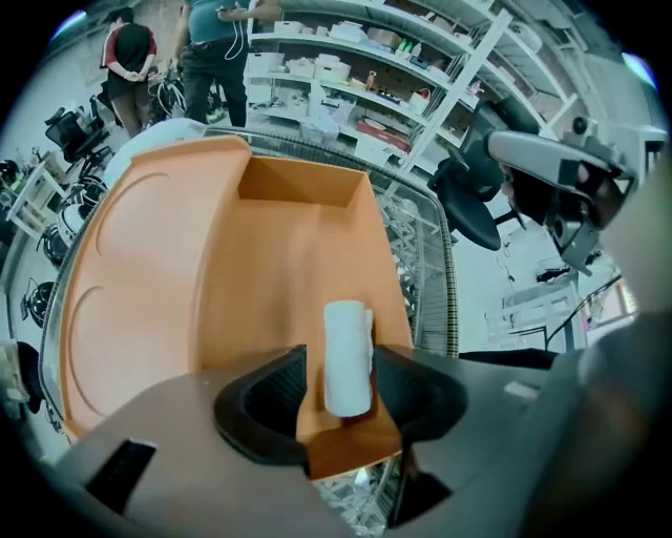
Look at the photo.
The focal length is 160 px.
> What's the difference between how far the spot at pixel <403, 273> is and how far the spot at pixel <320, 199> is from the camera?
39 millimetres
> Please tell me the depth of the spot at pixel <483, 285> as seen from the camera.
1224 millimetres
> the depth at the spot at pixel <436, 319>?
189 millimetres
